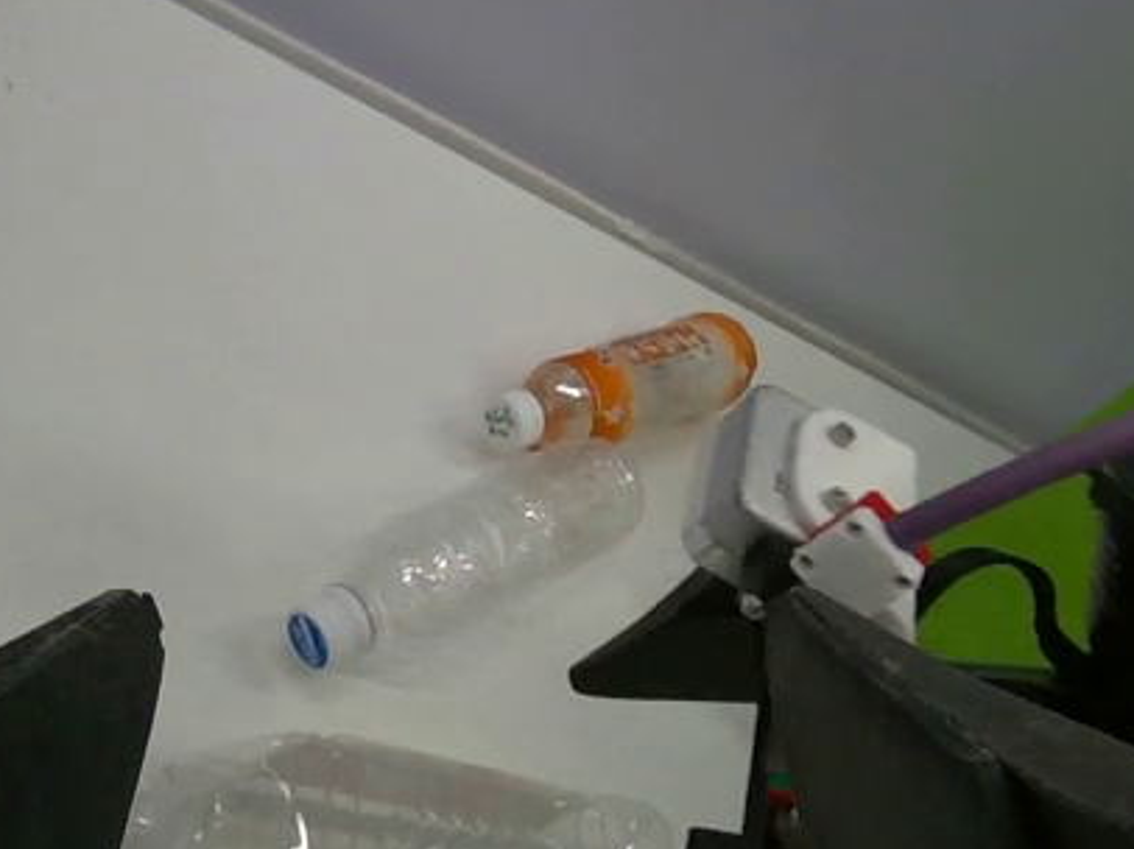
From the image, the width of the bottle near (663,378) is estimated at 0.05m.
